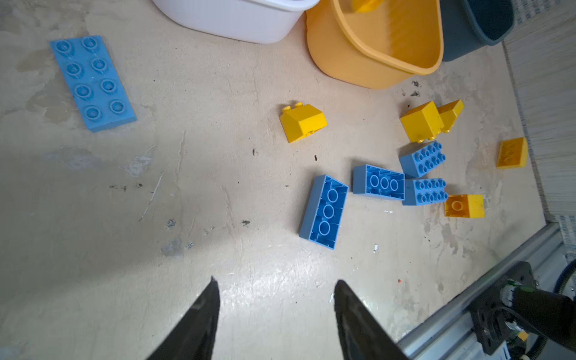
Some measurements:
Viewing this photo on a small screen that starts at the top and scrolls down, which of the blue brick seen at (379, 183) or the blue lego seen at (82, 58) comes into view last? The blue brick
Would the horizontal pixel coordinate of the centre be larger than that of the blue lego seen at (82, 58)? Yes
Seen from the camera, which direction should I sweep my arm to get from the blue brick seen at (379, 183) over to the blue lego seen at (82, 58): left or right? Left
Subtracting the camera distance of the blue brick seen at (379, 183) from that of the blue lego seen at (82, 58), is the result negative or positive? Negative
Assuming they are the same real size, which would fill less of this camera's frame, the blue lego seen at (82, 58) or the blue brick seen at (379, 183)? The blue brick
